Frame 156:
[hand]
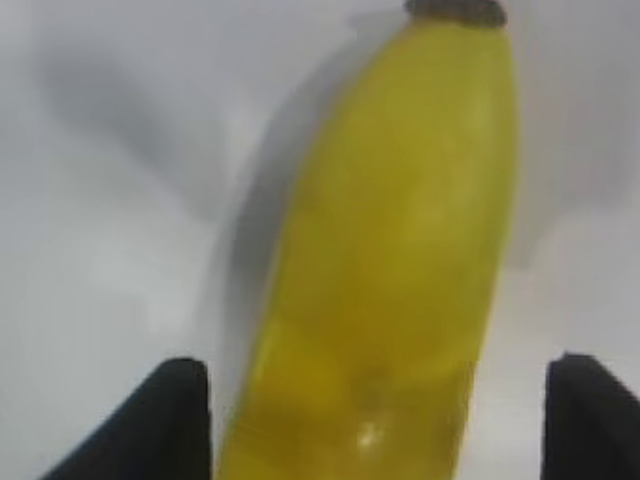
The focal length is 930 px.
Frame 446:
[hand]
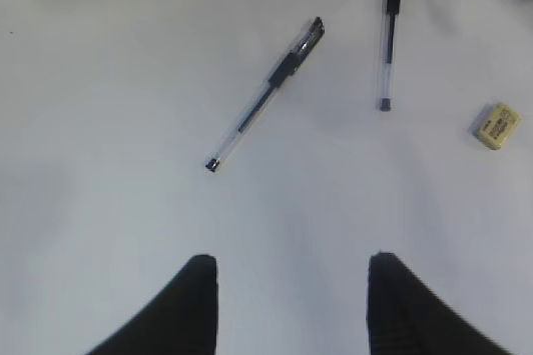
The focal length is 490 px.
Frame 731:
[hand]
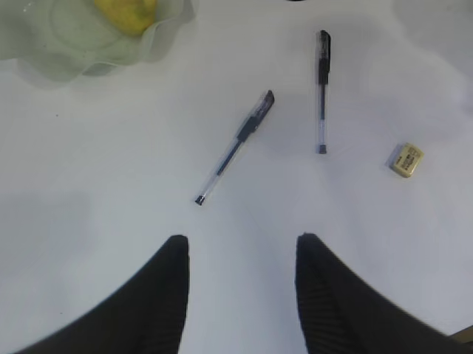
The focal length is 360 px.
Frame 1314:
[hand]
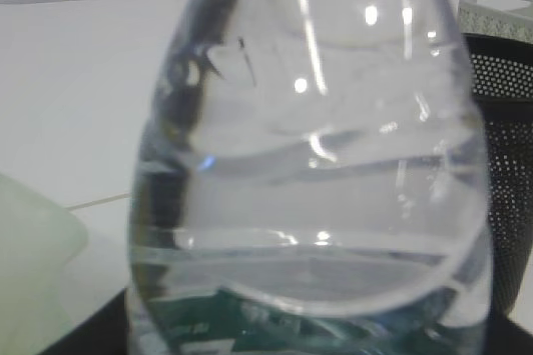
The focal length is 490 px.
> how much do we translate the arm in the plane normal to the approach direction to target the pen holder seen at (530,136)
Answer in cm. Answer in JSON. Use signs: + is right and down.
{"right_cm": 8.2, "down_cm": -1.9}
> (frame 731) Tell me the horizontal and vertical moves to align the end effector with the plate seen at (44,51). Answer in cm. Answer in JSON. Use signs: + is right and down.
{"right_cm": -21.7, "down_cm": -4.4}
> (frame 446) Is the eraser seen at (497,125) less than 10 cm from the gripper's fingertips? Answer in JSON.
{"value": false}
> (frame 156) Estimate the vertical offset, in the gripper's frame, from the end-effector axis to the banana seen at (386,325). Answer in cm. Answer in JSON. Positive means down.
{"down_cm": -0.9}
